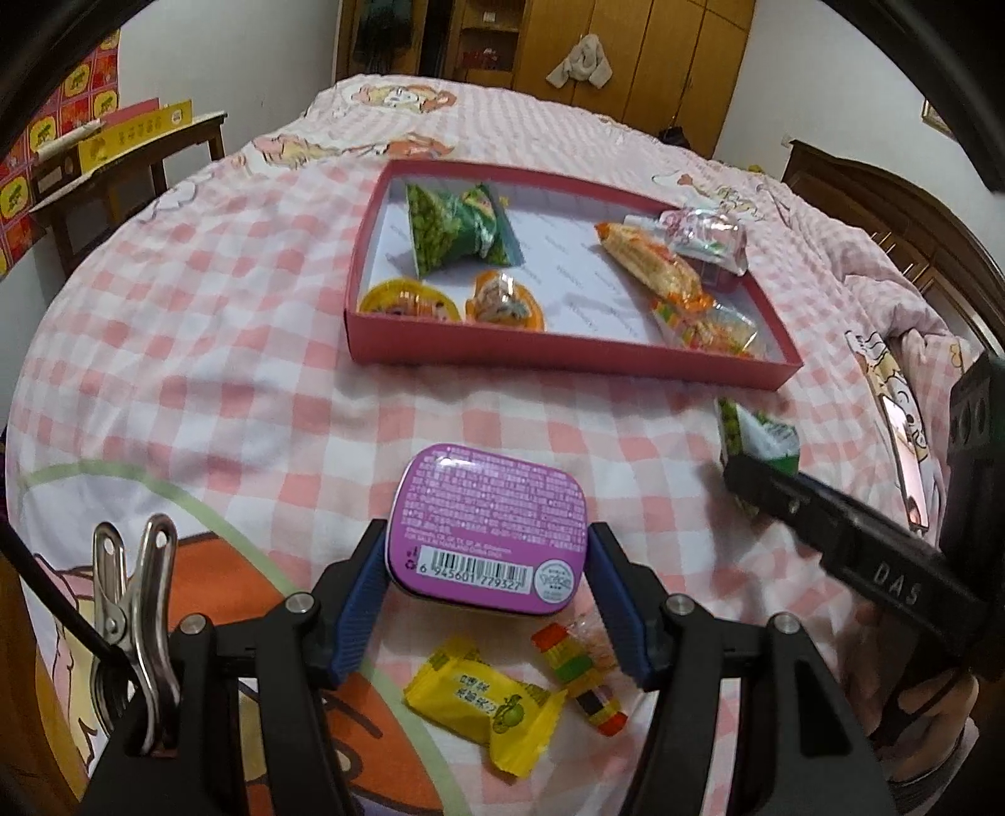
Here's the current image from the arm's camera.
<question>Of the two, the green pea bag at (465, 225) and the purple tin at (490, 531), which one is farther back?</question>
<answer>the green pea bag</answer>
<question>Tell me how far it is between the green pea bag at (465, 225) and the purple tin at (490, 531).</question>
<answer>roughly 16.5 cm</answer>
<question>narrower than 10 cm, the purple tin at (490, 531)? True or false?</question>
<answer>true</answer>
